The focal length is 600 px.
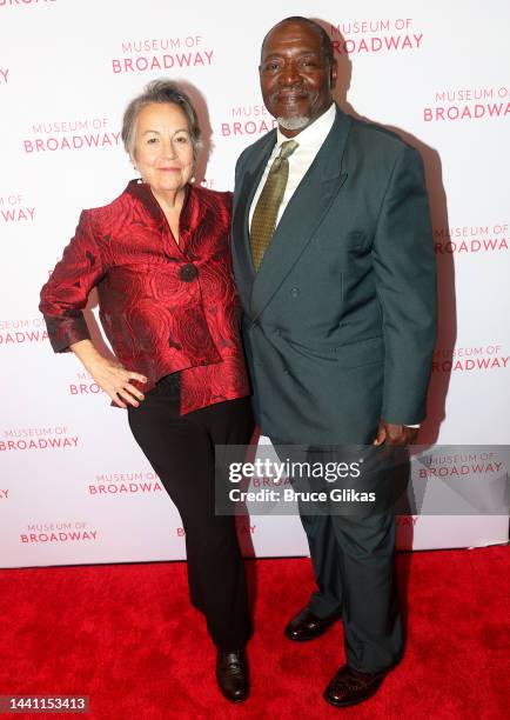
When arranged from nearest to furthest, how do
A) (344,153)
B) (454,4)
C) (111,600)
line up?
1. (344,153)
2. (454,4)
3. (111,600)

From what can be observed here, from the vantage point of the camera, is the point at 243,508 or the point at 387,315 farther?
the point at 243,508

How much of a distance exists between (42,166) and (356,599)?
187 centimetres

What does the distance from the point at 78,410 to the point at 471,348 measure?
1.67 m

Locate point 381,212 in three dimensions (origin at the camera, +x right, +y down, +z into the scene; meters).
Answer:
(0.33, -0.38, 1.56)

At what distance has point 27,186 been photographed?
7.32 ft

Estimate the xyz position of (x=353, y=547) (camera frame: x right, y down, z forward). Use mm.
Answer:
(309, 591, 1900)

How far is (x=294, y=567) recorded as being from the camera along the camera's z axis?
2740 millimetres

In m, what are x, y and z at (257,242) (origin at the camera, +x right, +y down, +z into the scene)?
(0.01, -0.34, 1.75)

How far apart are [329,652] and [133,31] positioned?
2.32m

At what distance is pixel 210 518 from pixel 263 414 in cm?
37

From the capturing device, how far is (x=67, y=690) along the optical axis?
2.17 metres

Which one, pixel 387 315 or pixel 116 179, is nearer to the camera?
pixel 387 315

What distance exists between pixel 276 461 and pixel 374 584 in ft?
2.87

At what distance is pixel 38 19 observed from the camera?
2.06 m

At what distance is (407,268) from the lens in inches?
62.5

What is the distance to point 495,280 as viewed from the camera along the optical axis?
234cm

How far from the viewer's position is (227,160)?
2.21 m

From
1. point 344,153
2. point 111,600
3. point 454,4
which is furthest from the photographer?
point 111,600

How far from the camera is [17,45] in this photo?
2088 mm

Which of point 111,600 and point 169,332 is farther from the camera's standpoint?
point 111,600

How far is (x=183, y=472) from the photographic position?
190 cm

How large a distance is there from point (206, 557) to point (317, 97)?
4.67 feet
